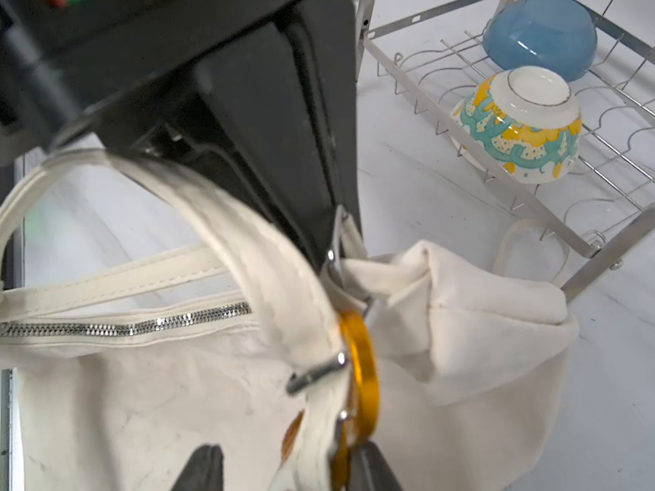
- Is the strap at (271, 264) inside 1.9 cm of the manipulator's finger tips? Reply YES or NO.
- NO.
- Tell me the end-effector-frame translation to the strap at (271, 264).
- 0.3 cm to the left, 3.9 cm up, 1.6 cm forward.
